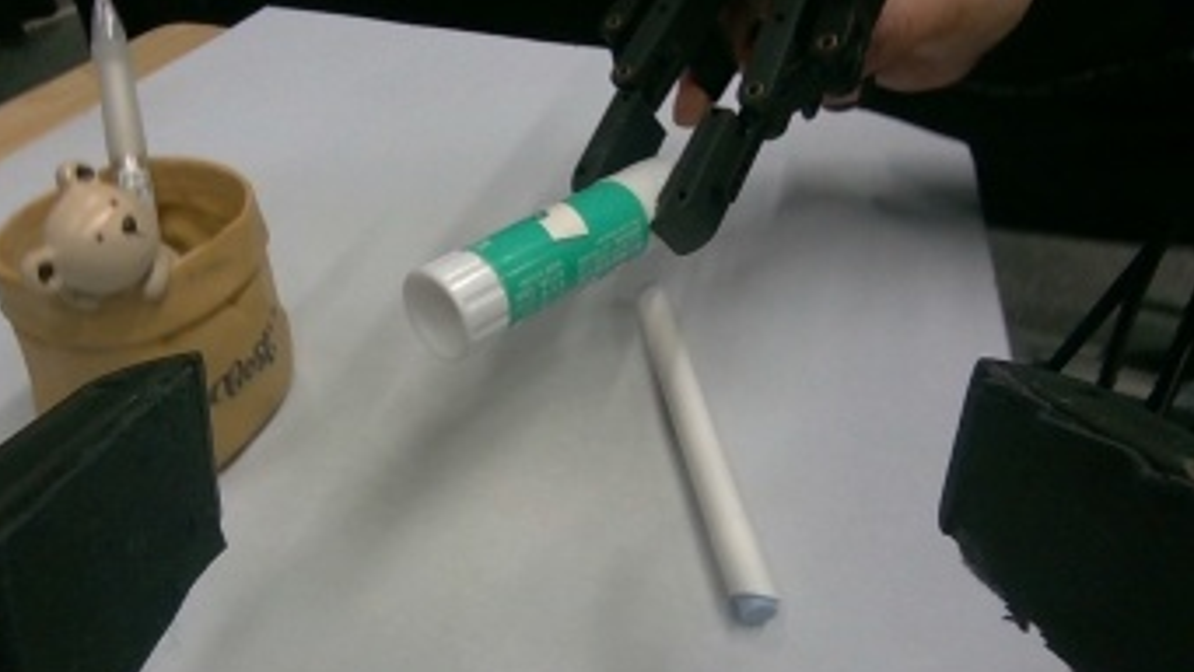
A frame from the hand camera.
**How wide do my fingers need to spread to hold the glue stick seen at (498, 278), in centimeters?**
Approx. 2.1 cm.

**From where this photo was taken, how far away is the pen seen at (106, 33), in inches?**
Approx. 9.5 in.

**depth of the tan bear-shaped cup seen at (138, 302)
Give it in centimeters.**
Approx. 20.0 cm.

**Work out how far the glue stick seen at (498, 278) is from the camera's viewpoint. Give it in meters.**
Approx. 0.187 m.

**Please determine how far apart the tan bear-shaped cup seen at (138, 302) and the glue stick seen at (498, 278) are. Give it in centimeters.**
Approx. 9.7 cm.

